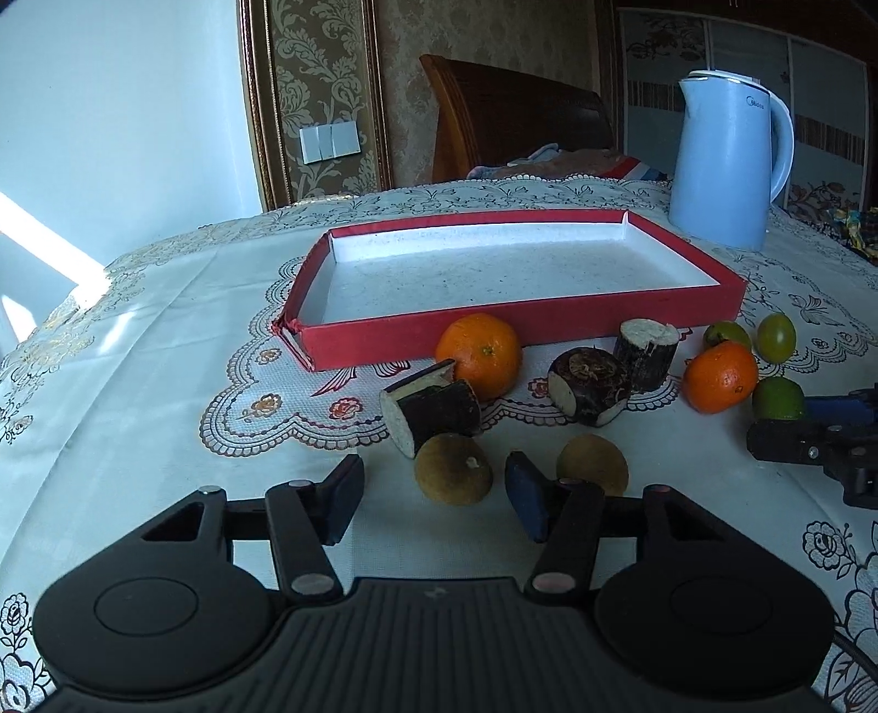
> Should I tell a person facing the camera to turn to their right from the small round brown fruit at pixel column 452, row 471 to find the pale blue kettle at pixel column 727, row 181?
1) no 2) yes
1)
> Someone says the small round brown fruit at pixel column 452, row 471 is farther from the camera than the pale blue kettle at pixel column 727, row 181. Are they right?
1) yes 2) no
2)
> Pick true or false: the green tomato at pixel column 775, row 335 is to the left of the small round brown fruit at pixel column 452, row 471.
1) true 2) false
2)
